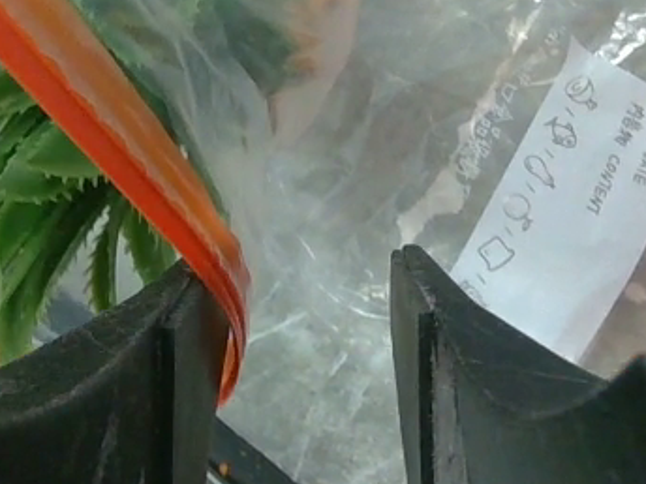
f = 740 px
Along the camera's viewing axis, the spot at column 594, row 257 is 27.0 centimetres out.
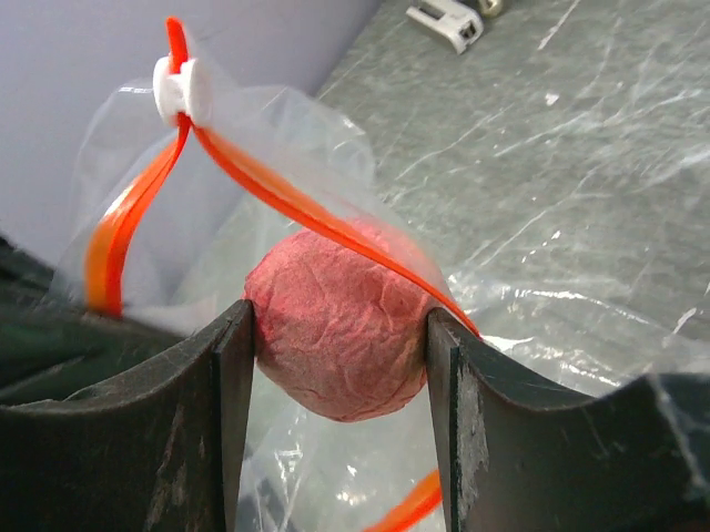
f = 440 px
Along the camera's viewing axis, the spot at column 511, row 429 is 6.1 centimetres out.
